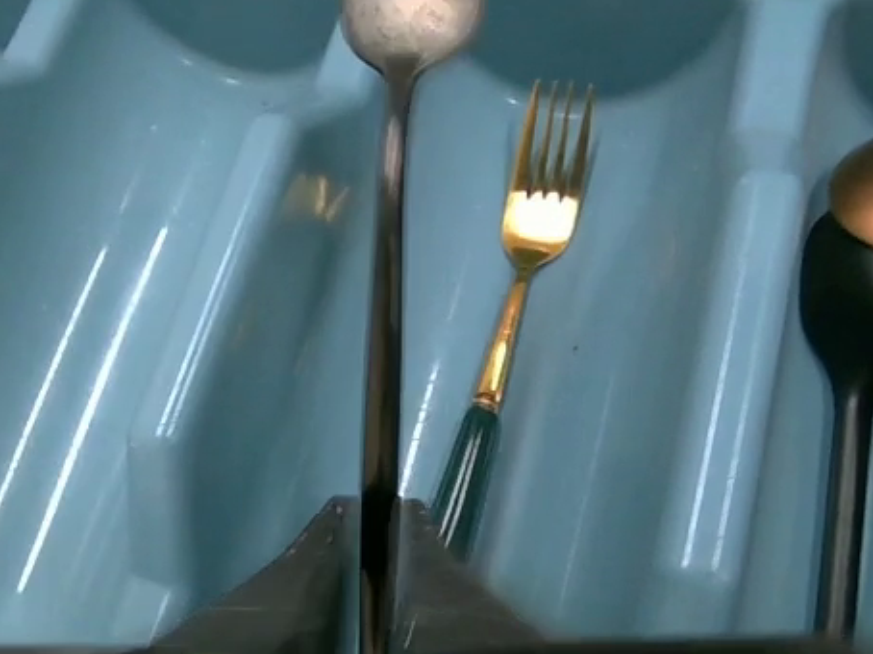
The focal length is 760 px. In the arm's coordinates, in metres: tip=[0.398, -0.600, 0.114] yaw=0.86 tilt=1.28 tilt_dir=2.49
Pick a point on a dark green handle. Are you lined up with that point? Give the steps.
Dark green handle: at (458, 506)
Going straight down, the gripper lands at: (372, 514)
Error right in the image ~ 0.009 m
Error up in the image ~ 0.020 m
Image right, in the arm's axes = (cos(yaw), sin(yaw)) = (cos(0.86), sin(0.86)) = (0.652, 0.758)
Image up, in the arm's axes = (-sin(yaw), cos(yaw)) = (-0.758, 0.652)
Move = error right * image right + error up * image up = 0.009 * (0.652, 0.758) + 0.020 * (-0.758, 0.652) = (-0.009, 0.020) m
Target = tip + move = (0.398, -0.600) + (-0.009, 0.020) = (0.389, -0.580) m
Length of the move = sqrt((-0.009)**2 + 0.020**2) = 0.022 m
Lined up (within 0.02 m)? 0.022 >= 0.02, so no
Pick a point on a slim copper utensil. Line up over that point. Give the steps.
Slim copper utensil: at (547, 189)
Going straight down, the gripper lands at: (372, 514)
Error right in the image ~ 0.043 m
Error up in the image ~ 0.120 m
Image right, in the arm's axes = (cos(yaw), sin(yaw)) = (cos(0.86), sin(0.86)) = (0.652, 0.758)
Image up, in the arm's axes = (-sin(yaw), cos(yaw)) = (-0.758, 0.652)
Move = error right * image right + error up * image up = 0.043 * (0.652, 0.758) + 0.120 * (-0.758, 0.652) = (-0.063, 0.111) m
Target = tip + move = (0.398, -0.600) + (-0.063, 0.111) = (0.335, -0.489) m
Length of the move = sqrt((-0.063)**2 + 0.111**2) = 0.128 m
Lined up already (within 0.02 m)? 0.128 >= 0.02, so no
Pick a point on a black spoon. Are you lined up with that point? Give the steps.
Black spoon: at (860, 295)
Going straight down, the gripper lands at: (372, 514)
Error right in the image ~ 0.117 m
Error up in the image ~ 0.061 m
Image right, in the arm's axes = (cos(yaw), sin(yaw)) = (cos(0.86), sin(0.86)) = (0.652, 0.758)
Image up, in the arm's axes = (-sin(yaw), cos(yaw)) = (-0.758, 0.652)
Move = error right * image right + error up * image up = 0.117 * (0.652, 0.758) + 0.061 * (-0.758, 0.652) = (0.030, 0.128) m
Target = tip + move = (0.398, -0.600) + (0.030, 0.128) = (0.428, -0.472) m
Length of the move = sqrt(0.030**2 + 0.128**2) = 0.131 m
Lined up (within 0.02 m)? 0.131 >= 0.02, so no
